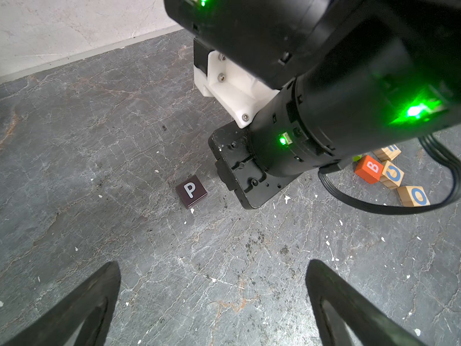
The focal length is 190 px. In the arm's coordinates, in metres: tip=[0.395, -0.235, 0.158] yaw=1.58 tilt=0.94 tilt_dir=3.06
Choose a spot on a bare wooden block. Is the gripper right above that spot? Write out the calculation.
Bare wooden block: at (391, 178)
Going straight down, the gripper lands at: (198, 271)
Offset right in the picture ≈ 0.288 m
Offset up in the picture ≈ 0.117 m
Picture right, in the arm's axes = (cos(yaw), sin(yaw)) = (cos(1.58), sin(1.58)) = (-0.009, 1.000)
Picture up, in the arm's axes = (-sin(yaw), cos(yaw)) = (-1.000, -0.009)
Move = offset right · picture right + offset up · picture up = 0.288 · (-0.009, 1.000) + 0.117 · (-1.000, -0.009) = (-0.120, 0.287) m
New position = tip + move = (0.395, -0.235) + (-0.120, 0.287) = (0.275, 0.052) m
Distance to move = √((-0.120)² + 0.287²) = 0.311 m
Lined up (within 0.02 m)? 0.311 ≥ 0.02, so no
